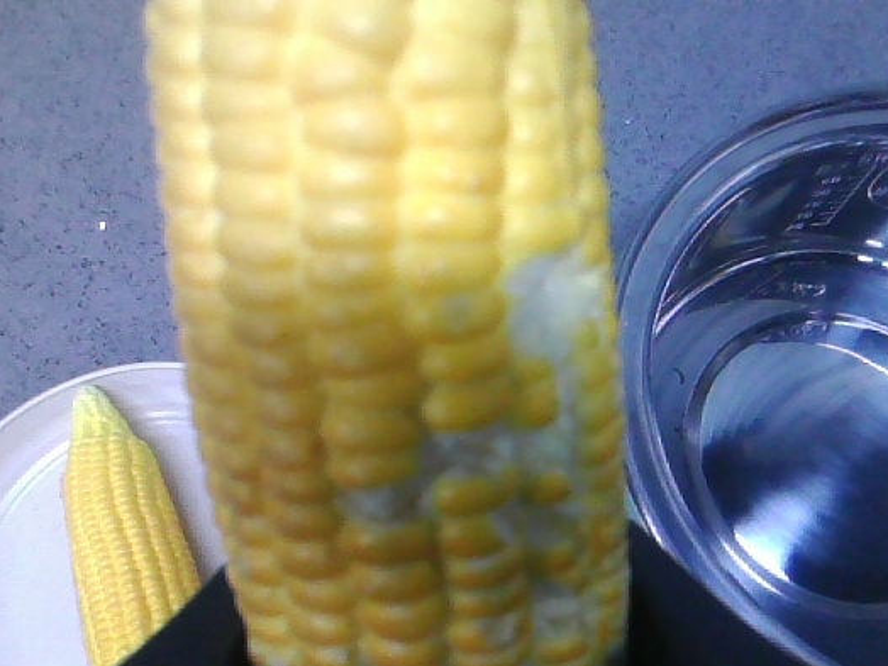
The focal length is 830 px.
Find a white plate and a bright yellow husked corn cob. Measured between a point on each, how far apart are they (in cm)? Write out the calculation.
White plate: at (2, 656), depth ≈ 36.1 cm
Bright yellow husked corn cob: at (385, 187), depth ≈ 7.2 cm
Gap in the image plane ≈ 22.7 cm
Depth gap = 36.1 − 7.2 = 28.9 cm
Total distance = √(gap in the image plane² + depth gap²) = √(22.7² + 28.9²) = 36.7 cm
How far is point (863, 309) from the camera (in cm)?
38.4
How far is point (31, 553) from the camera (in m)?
0.375
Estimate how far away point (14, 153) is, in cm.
45.1
